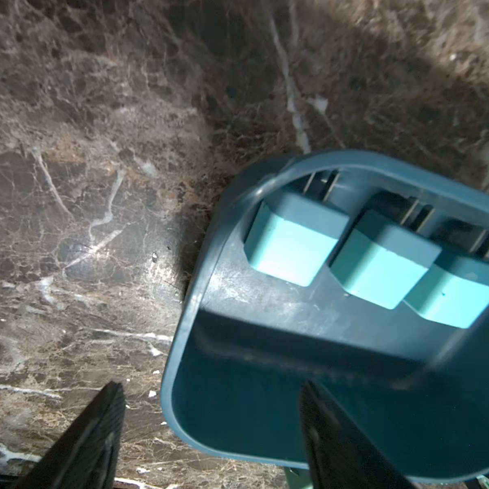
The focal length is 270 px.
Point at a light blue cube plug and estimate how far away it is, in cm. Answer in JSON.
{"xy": [297, 230], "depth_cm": 14.1}
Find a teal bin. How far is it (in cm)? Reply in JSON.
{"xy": [454, 398], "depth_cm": 20.6}
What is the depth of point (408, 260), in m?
0.152
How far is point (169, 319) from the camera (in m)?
0.193
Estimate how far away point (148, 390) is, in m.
0.219
